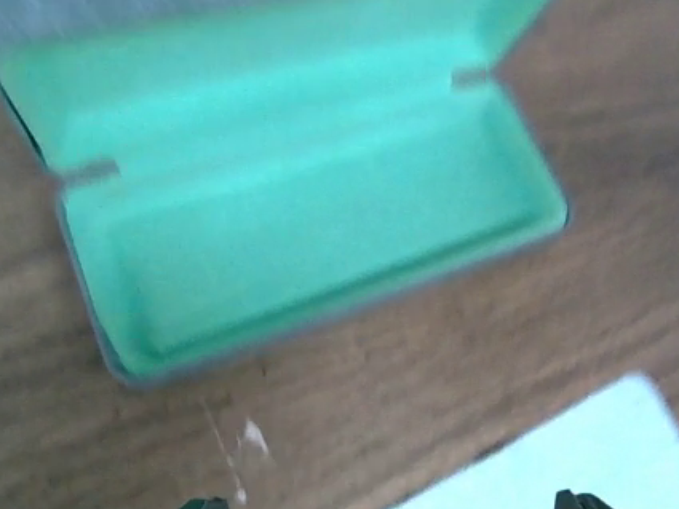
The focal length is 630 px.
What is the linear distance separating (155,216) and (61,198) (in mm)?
29

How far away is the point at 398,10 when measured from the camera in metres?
0.188

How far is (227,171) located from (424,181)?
0.071 metres

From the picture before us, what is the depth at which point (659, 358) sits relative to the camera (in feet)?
0.734

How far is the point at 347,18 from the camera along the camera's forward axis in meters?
0.183

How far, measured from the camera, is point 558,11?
0.279 metres

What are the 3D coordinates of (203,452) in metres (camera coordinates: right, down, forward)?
(-0.041, 0.060, 0.188)

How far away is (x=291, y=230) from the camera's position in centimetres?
21.8

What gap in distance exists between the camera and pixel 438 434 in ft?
0.658

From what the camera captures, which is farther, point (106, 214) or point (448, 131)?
point (448, 131)

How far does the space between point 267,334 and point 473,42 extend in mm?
126

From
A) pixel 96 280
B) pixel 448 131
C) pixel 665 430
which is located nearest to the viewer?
pixel 96 280

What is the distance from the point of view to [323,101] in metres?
0.219

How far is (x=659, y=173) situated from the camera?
25.6 centimetres

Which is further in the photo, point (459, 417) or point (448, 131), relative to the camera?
point (448, 131)

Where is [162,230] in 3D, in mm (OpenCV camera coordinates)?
(-58, -8, 212)

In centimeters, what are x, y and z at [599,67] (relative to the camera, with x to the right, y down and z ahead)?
(11.4, -8.2, 27.1)

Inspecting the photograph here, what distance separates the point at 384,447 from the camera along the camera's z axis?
0.196 m

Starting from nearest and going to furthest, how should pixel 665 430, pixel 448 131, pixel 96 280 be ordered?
pixel 96 280, pixel 665 430, pixel 448 131

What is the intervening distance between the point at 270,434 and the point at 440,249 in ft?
0.286

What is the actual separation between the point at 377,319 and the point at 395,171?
0.188 feet

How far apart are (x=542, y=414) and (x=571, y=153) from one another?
0.108m

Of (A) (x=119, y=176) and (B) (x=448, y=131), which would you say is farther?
(B) (x=448, y=131)
